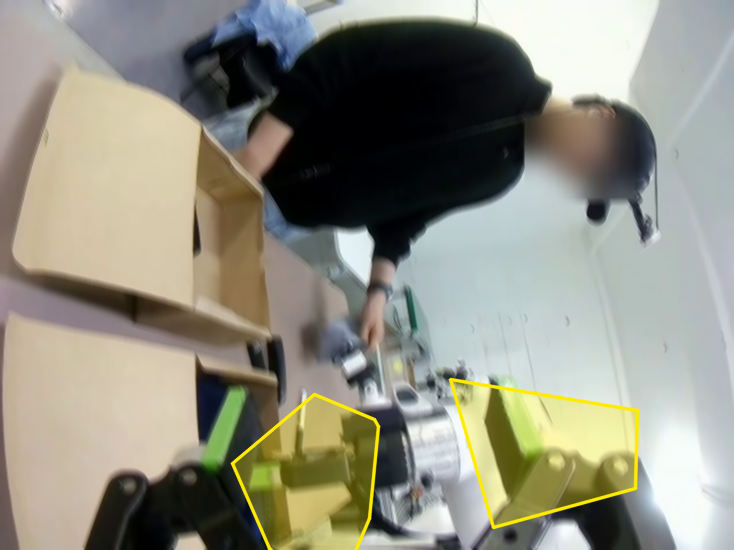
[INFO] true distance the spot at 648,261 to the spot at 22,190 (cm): 341
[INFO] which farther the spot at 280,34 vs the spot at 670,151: spot at 670,151
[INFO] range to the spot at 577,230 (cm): 359
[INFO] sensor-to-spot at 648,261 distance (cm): 265
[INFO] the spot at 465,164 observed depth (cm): 76
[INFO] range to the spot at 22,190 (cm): 28
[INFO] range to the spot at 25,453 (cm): 20
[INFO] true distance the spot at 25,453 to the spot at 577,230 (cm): 411
